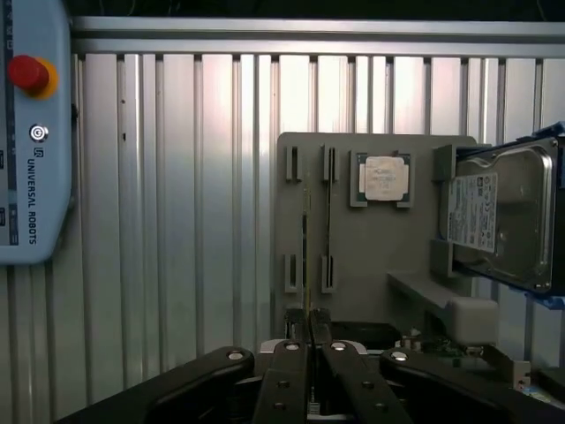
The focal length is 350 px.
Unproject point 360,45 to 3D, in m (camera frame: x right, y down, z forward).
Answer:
(0.082, -0.178, 0.359)

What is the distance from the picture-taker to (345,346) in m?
0.11

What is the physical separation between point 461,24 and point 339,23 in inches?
5.08

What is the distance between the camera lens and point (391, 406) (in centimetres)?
7.5

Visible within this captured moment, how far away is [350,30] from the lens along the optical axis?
0.36 meters

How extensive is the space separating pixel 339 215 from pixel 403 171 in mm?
77

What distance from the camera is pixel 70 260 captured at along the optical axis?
0.36m

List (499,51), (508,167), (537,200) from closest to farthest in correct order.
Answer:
(537,200), (508,167), (499,51)

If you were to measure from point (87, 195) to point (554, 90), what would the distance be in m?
0.50

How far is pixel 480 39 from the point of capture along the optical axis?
0.36 metres

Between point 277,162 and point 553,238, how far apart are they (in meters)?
0.23

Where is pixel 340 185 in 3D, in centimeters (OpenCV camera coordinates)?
(6.0, -3.1, 35.5)

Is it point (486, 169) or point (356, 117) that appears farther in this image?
point (356, 117)

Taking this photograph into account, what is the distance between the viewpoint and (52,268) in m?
0.36

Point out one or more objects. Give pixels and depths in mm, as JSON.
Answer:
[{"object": "square silver CPU", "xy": [385, 179], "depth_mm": 344}, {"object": "hard drive", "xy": [504, 216], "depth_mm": 253}, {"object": "red button", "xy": [26, 73], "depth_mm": 299}, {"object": "grey holder tray", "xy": [371, 255], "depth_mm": 359}, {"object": "teach pendant", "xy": [30, 177], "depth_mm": 321}]

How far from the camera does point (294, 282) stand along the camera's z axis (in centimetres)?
34.5

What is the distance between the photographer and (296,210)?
35.6cm
